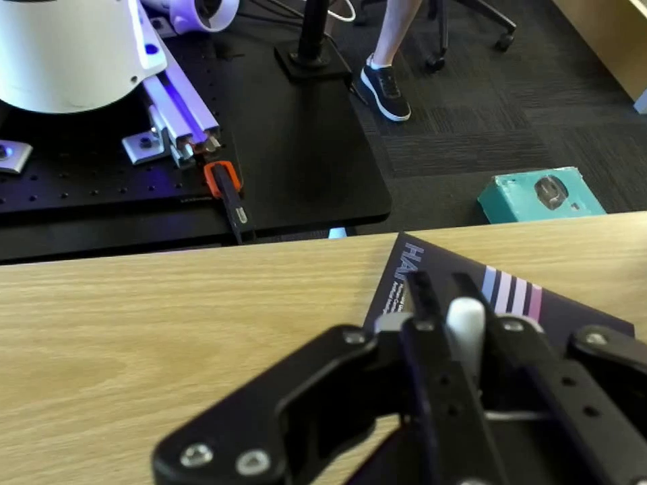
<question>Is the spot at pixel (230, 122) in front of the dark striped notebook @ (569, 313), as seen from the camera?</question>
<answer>no</answer>
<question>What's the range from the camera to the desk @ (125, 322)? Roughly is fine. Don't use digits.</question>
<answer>thirty-six centimetres</answer>
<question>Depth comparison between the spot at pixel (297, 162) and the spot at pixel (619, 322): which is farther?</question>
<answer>the spot at pixel (297, 162)</answer>
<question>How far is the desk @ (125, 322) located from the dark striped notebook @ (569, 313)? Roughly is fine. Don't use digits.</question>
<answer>thirty-five centimetres</answer>
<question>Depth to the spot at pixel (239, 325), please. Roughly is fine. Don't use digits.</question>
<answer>thirty-seven centimetres</answer>
